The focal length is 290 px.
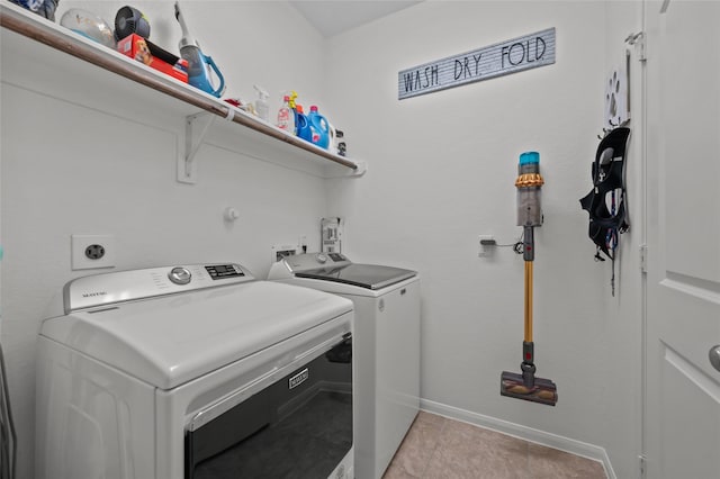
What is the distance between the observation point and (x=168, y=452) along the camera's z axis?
1.88 feet

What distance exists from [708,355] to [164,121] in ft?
6.40

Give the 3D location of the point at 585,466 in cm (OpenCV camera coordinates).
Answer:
(121, 121, 156)

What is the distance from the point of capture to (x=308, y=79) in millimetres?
2277

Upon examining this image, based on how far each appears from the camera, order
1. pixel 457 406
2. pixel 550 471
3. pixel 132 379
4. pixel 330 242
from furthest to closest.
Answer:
pixel 330 242
pixel 457 406
pixel 550 471
pixel 132 379

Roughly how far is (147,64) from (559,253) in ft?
6.88

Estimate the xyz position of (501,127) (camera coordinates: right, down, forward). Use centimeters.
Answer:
(88, -70, 182)

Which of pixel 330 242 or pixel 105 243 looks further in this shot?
pixel 330 242

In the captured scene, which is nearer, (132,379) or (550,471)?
(132,379)

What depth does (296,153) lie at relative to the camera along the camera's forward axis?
6.38ft

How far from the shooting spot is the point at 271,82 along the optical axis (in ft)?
6.30

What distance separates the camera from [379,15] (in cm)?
217

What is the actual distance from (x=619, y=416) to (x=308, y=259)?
1.78 metres

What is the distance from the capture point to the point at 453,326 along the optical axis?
6.40 feet

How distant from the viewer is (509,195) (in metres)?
1.79

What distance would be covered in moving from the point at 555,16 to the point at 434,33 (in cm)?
71

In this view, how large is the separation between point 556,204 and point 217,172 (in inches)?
73.9

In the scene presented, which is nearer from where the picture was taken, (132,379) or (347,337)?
(132,379)

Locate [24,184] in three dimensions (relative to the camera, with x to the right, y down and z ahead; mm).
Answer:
(-1047, -170, 909)

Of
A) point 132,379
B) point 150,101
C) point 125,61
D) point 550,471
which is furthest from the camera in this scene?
point 550,471

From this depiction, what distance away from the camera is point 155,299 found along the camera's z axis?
1008 millimetres

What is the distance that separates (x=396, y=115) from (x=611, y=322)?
1791 mm

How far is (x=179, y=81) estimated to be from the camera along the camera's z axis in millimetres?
1062
